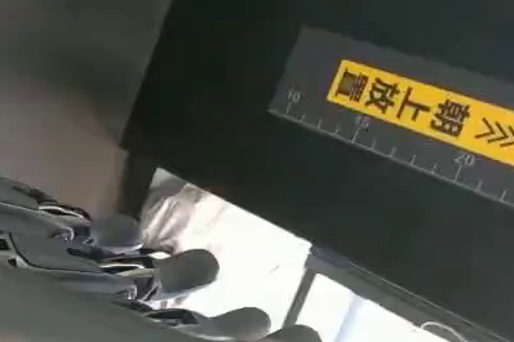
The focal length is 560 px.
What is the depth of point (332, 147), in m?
0.274
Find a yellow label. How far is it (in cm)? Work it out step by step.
Location: (484, 128)
Endpoints: (426, 135), (442, 89)
Apparent size = √((442 - 426)² + (135 - 89)²) = 49 px
Physical size ≈ 2.2 cm
Depth = focal length · physical size / apparent size = 560 · 2.2 / 49 = 25.1 cm
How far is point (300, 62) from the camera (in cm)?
29.3
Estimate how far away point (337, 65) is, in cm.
27.9
